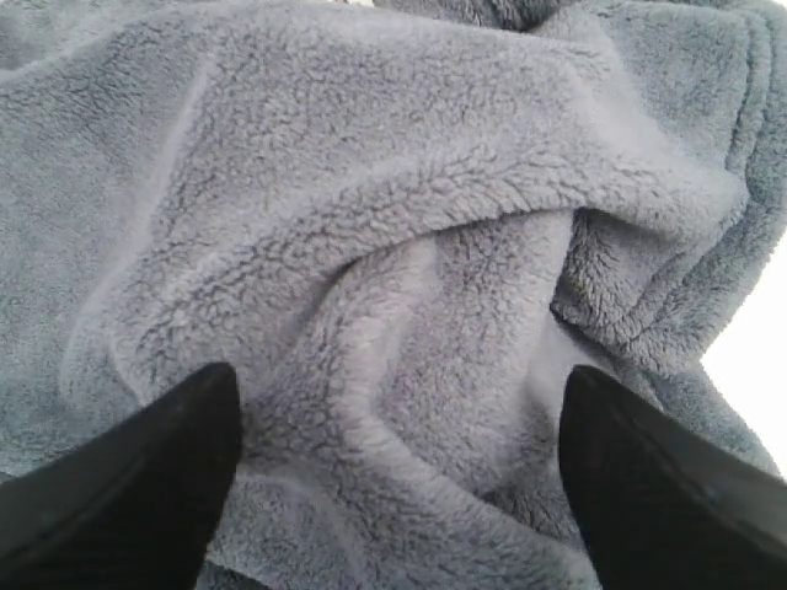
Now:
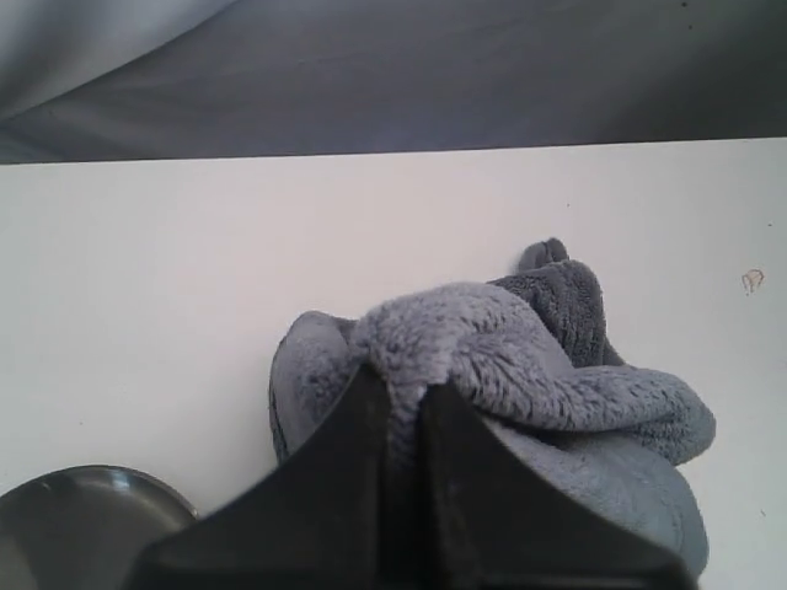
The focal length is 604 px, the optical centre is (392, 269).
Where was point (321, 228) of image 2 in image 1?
out of view
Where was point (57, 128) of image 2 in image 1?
out of view
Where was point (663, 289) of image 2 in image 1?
out of view
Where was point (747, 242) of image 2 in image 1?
out of view
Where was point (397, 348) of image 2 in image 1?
moved
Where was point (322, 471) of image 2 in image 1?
on the gripper
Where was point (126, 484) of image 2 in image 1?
out of view
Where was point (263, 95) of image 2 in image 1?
out of view
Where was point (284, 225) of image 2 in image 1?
out of view
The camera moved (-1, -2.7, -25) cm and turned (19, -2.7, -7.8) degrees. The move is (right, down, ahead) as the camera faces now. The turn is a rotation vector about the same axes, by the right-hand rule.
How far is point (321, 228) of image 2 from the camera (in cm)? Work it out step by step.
In image 1: out of view, so can't triangulate
Depth ≈ 55.2 cm
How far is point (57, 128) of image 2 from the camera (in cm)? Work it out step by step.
In image 1: out of view, so can't triangulate
Depth ≈ 100.4 cm
